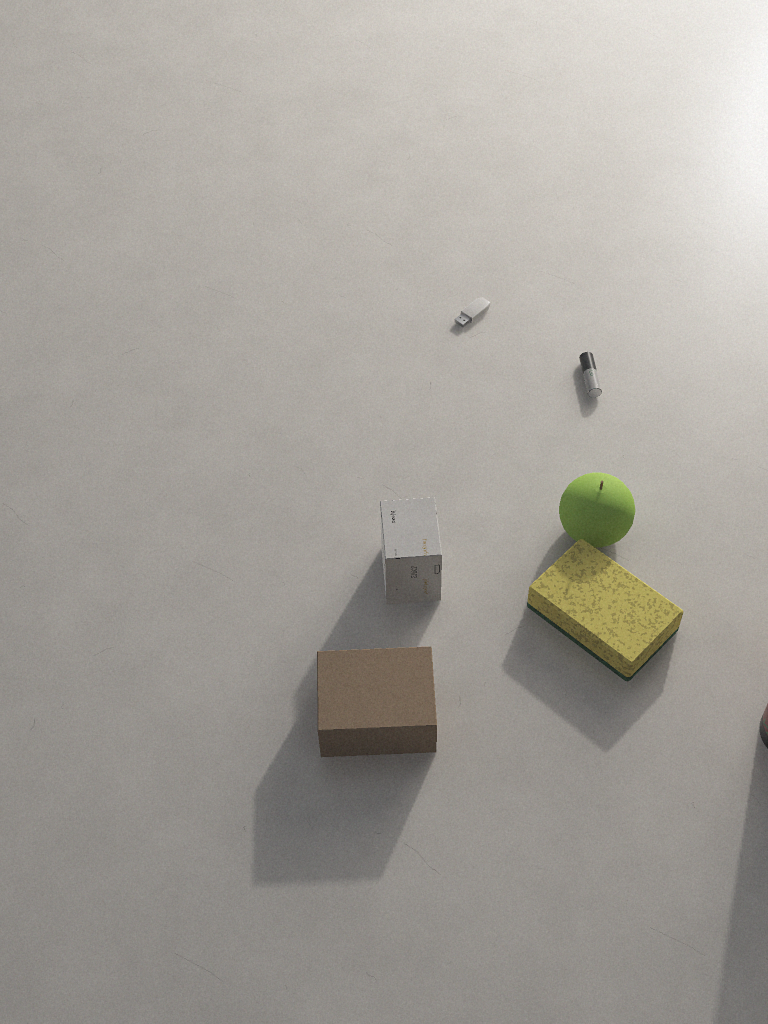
Do you think the USB stick at (x=472, y=311) or the sponge at (x=604, y=609) is closer to the camera? Use a full sentence.
Answer:
Comparing how far the USB stick at (x=472, y=311) and the sponge at (x=604, y=609) are from the camera, the nearer is the sponge.
Need to know if the battery at (x=590, y=374) is further from the camera than the box at (x=376, y=701). Return a boolean.
Answer:
True
how far is it the point at (x=74, y=827) to the USB stick at (x=472, y=311)
I need it in cm. Use a full sentence.
Answer:
The point at (x=74, y=827) and the USB stick at (x=472, y=311) sit about 65.9 cm from each other.
how far is the sponge at (x=604, y=609) from the box at (x=376, y=701) in real life
I need it in cm. Use a full sentence.
Answer:
Measured in 3D, the distance from the box at (x=376, y=701) to the sponge at (x=604, y=609) is 21.8 cm.
Do you think the point at (x=626, y=200) or the point at (x=74, y=827) is closer to the camera? Use a full sentence.
Answer:
Measured from the camera, the closer of the point at (x=626, y=200) and the point at (x=74, y=827) is the point at (x=74, y=827).
is the point at (x=384, y=227) nearer to camera compared to the point at (x=384, y=522)
Return a boolean.
Answer:
False
What's the as-the-crow-flies distance from the point at (x=384, y=522) to the point at (x=609, y=566), in cm? Use a full sentence.
Answer:
Measured in 3D, the distance from the point at (x=384, y=522) to the point at (x=609, y=566) is 20.2 cm.
